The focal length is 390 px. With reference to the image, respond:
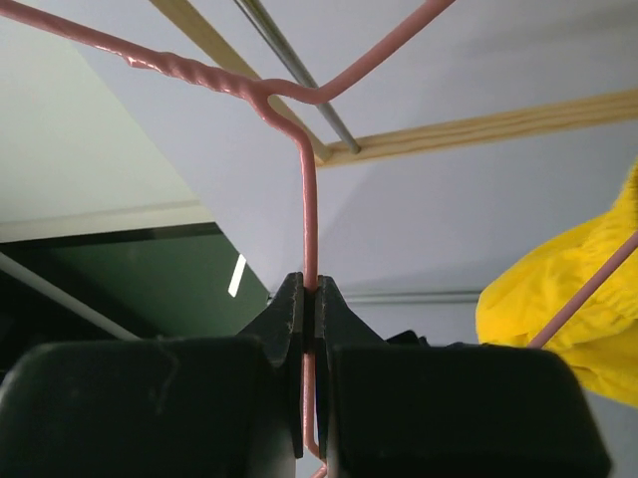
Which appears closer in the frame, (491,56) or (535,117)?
(535,117)

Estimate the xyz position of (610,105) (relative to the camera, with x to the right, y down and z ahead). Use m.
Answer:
(0.240, -0.110, 0.319)

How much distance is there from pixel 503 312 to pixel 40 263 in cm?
178.0

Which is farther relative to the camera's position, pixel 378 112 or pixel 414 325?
pixel 414 325

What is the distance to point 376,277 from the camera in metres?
0.877

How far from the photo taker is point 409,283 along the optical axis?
876 millimetres

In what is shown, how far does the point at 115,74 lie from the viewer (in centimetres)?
53.7

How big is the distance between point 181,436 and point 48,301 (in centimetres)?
206.9

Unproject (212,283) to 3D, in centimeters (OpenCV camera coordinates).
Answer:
(-40.5, 16.9, 146.7)

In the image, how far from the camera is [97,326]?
1837 millimetres

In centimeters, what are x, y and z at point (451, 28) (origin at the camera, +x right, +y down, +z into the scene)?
(14.5, -23.3, 42.8)

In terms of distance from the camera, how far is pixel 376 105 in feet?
1.710

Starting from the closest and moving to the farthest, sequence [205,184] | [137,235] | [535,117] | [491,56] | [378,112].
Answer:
1. [535,117]
2. [491,56]
3. [378,112]
4. [205,184]
5. [137,235]

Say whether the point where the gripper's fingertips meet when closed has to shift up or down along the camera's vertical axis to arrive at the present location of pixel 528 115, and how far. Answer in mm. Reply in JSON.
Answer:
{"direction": "up", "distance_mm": 126}

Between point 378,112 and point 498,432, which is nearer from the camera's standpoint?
point 498,432

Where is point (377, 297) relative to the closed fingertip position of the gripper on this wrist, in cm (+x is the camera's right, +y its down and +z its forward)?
(13.7, 12.1, 77.6)

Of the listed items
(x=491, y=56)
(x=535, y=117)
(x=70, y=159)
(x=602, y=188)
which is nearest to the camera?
(x=535, y=117)

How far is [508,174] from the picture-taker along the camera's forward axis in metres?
0.587

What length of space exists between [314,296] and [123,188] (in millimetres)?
889

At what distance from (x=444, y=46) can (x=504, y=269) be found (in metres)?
0.496

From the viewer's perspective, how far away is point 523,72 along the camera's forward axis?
45.7cm

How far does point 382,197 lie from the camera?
2.186 feet

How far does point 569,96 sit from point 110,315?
2.040 meters

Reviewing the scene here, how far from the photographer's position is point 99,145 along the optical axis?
78.2cm

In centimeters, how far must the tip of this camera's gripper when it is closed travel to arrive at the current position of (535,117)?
29.4

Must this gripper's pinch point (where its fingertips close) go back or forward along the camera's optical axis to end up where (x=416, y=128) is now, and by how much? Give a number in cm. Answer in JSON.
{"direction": "forward", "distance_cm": 22.6}

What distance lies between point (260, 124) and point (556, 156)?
1.401ft
